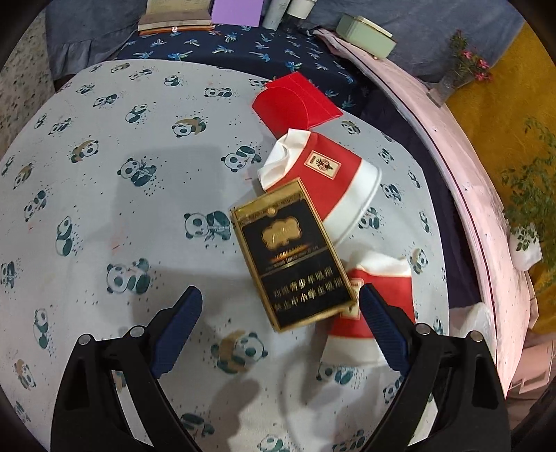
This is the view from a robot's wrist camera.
Say the depth of the black-and-gold cardboard pack seen at 292,253.
The depth is 5.3 inches.
Say the depth of the surface at 275,348.
The depth is 5.1 inches.
Is the surface at 269,255 set back farther from the camera than the surface at 348,245? Answer yes or no.
No.
